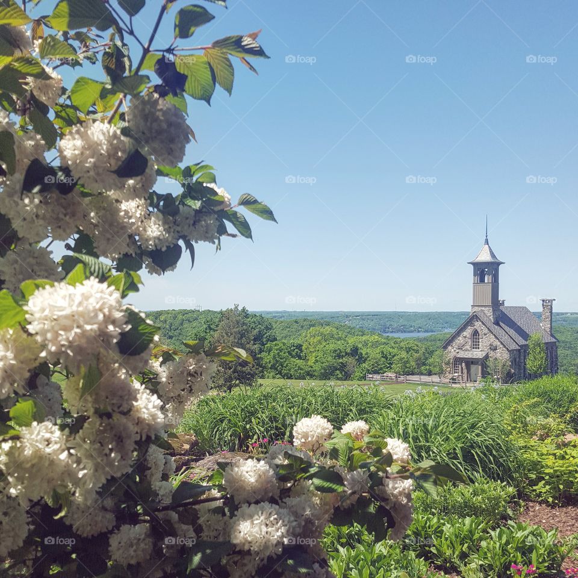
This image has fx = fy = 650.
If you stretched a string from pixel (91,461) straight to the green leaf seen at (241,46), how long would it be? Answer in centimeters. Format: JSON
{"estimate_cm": 50}
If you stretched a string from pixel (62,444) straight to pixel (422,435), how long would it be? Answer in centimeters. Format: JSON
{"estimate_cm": 61}
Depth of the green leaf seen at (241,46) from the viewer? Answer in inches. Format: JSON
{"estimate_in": 29}
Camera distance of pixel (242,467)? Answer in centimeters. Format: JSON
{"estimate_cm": 75}
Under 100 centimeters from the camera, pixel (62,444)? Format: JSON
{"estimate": true}
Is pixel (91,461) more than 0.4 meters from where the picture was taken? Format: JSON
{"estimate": true}
